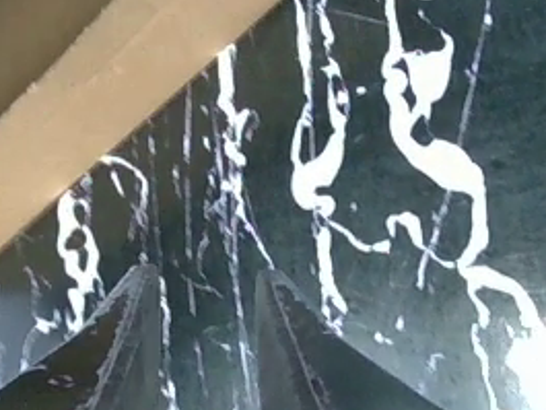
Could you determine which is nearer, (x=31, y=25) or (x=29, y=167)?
(x=29, y=167)

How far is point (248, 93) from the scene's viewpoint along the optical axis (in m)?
0.28

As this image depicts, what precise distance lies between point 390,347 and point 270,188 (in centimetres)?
6.7

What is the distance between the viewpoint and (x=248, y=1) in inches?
10.46

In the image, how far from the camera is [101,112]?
29.5 centimetres

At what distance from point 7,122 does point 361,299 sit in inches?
5.32

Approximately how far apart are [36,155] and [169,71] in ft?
0.21

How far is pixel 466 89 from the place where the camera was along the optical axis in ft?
0.74

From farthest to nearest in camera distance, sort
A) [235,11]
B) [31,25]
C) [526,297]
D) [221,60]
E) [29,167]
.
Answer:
[31,25] > [29,167] > [221,60] > [235,11] > [526,297]

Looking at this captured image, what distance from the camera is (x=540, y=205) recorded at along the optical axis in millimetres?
212

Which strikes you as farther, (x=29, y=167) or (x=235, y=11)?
(x=29, y=167)

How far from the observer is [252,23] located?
0.28 metres

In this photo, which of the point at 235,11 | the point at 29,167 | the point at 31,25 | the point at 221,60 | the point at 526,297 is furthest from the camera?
the point at 31,25

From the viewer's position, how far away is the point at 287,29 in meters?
0.27

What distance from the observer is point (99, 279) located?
1.070 feet

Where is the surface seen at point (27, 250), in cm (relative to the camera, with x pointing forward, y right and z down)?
(36.2, -11.2, 2.1)

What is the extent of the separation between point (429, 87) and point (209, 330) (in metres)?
0.11

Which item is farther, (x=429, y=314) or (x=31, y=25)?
(x=31, y=25)

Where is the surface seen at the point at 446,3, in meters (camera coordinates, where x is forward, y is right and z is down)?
(0.232, 0.049, -0.058)

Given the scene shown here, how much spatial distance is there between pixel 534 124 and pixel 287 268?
9.0 cm

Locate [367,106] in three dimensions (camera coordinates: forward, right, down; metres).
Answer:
(0.248, 0.028, -0.030)

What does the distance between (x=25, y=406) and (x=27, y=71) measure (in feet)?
1.01

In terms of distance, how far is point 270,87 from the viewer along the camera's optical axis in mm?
273
